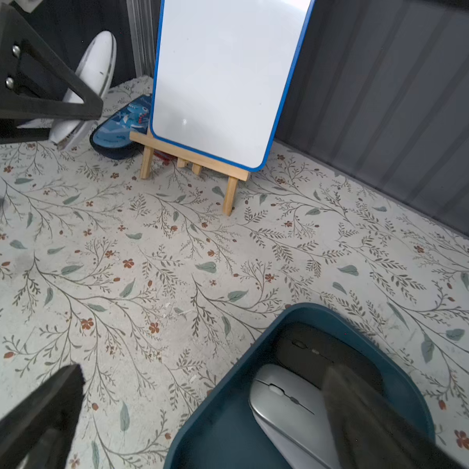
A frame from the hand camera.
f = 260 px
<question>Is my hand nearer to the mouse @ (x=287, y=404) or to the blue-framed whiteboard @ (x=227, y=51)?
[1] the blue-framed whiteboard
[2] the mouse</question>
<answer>2</answer>
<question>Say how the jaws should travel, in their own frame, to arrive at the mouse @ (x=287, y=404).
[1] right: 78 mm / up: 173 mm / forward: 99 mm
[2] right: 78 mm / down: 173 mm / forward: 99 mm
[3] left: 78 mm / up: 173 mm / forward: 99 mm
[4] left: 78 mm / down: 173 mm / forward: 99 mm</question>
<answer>2</answer>
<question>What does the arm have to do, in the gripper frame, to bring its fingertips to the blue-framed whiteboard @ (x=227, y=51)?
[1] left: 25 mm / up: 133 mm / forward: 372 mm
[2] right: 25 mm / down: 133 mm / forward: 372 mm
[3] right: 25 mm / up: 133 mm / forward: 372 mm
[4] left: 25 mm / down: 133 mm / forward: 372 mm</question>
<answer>3</answer>
